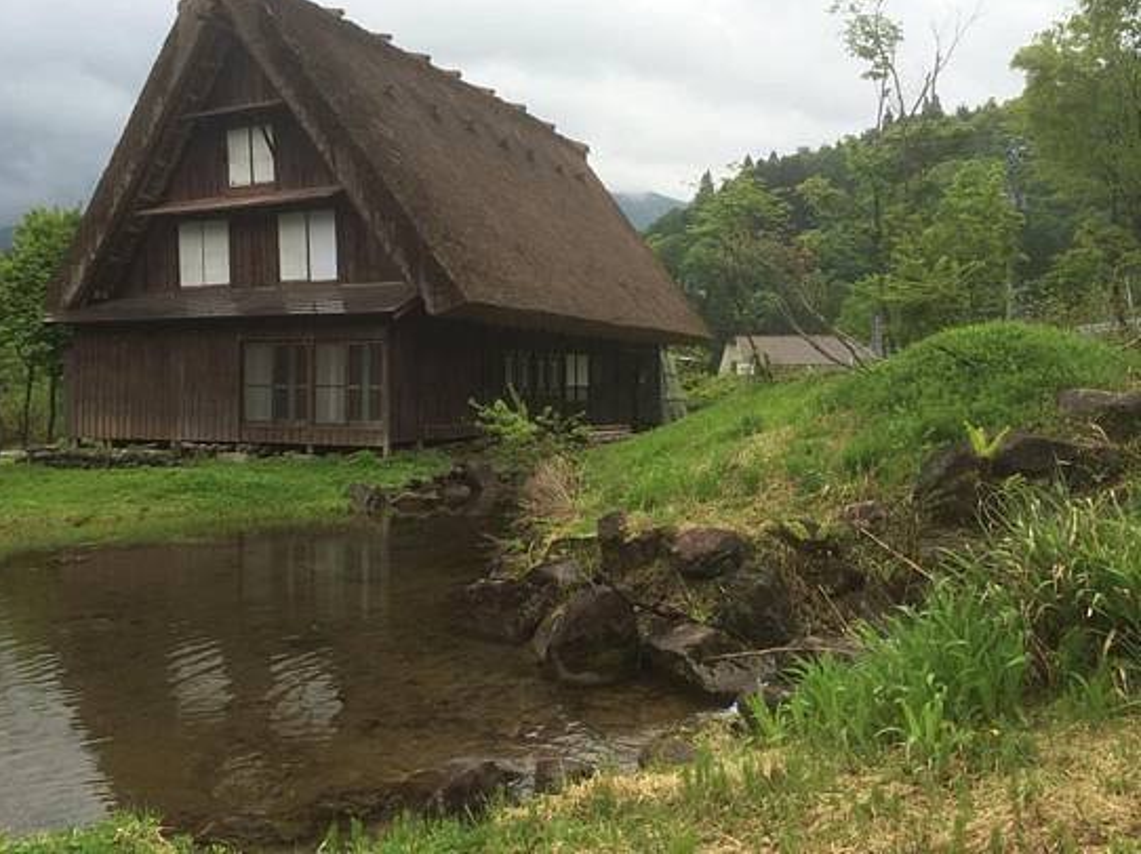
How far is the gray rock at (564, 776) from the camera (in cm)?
533.4
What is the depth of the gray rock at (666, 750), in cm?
542.6
